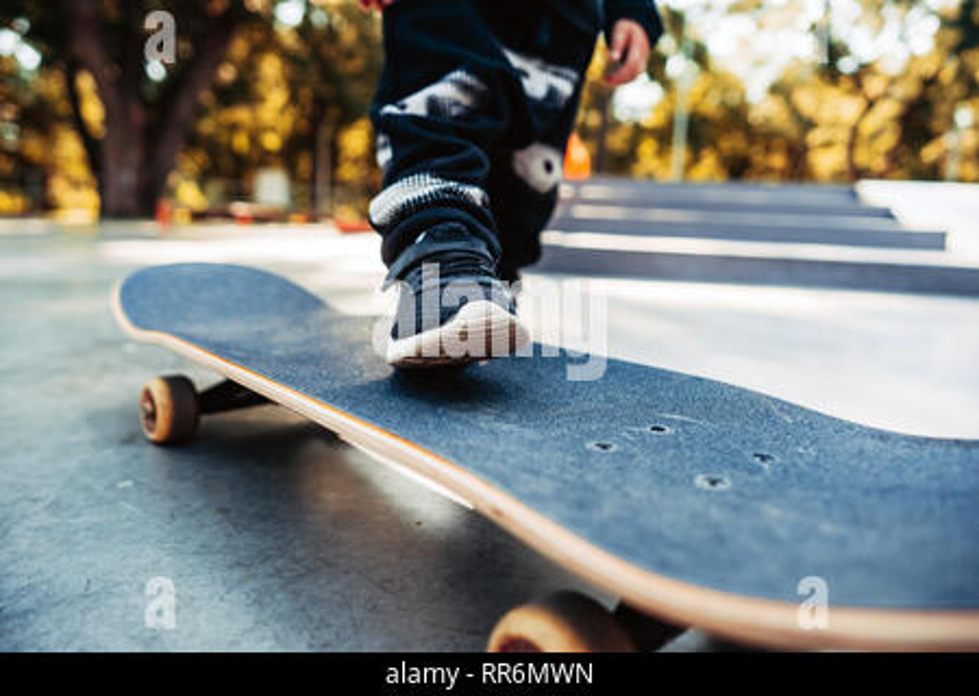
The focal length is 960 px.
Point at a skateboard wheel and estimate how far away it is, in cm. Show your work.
Location: (560, 627)
Edge pixels: (494, 629), (621, 627)
Apparent span = √((621 − 494)² + (629 − 627)²) = 127 px
True span ≈ 5.1 cm
Distance = focal length × true span ÷ apparent span = 960 × 5.1 ÷ 127 = 38.6 cm
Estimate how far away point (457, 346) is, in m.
0.526
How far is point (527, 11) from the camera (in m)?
0.718
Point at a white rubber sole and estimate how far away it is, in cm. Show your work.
Location: (462, 340)
Edge pixels: (388, 357), (521, 325)
Apparent span = √((521 − 388)² + (357 − 325)²) = 137 px
True span ≈ 7.5 cm
Distance = focal length × true span ÷ apparent span = 960 × 7.5 ÷ 137 = 52.6 cm
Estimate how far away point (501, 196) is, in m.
0.790
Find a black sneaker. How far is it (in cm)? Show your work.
Location: (453, 314)
Edge pixels: (392, 329), (512, 299)
Apparent span = √((512 − 392)² + (329 − 299)²) = 124 px
True span ≈ 7.0 cm
Distance = focal length × true span ÷ apparent span = 960 × 7.0 ÷ 124 = 54.2 cm
